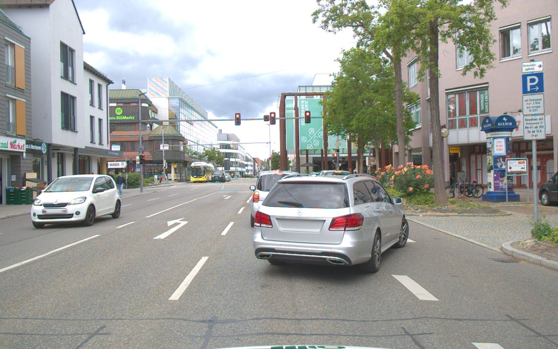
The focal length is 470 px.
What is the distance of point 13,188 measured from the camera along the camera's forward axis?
82.7 feet

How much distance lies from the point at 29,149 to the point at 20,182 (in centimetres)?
186

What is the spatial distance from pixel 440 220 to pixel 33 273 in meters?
12.1

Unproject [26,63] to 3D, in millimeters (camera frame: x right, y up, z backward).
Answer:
(-14351, 5776, -26235)

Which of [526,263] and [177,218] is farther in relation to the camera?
[177,218]

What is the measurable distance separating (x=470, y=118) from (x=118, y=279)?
32571mm

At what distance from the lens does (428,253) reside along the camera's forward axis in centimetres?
918

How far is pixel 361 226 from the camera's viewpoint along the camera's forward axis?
6480 millimetres

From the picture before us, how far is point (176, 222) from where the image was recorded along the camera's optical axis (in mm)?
14197

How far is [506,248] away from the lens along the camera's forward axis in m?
9.78

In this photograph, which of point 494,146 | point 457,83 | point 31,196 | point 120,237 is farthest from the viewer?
point 457,83

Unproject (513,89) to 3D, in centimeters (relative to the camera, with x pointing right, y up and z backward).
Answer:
(1575, 537, -3216)

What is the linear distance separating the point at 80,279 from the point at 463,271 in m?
5.82

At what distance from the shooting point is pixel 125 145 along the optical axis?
7926 cm

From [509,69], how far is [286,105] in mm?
42046

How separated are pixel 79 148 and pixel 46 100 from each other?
17.3ft

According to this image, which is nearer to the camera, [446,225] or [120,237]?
[120,237]

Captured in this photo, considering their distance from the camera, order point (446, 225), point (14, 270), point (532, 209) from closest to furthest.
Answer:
point (14, 270)
point (446, 225)
point (532, 209)

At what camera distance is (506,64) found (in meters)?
32.5

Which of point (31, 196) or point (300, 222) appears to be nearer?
point (300, 222)

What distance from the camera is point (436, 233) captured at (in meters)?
12.6

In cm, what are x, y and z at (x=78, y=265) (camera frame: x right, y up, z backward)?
(-335, -146, -768)

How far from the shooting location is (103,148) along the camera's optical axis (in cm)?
4509
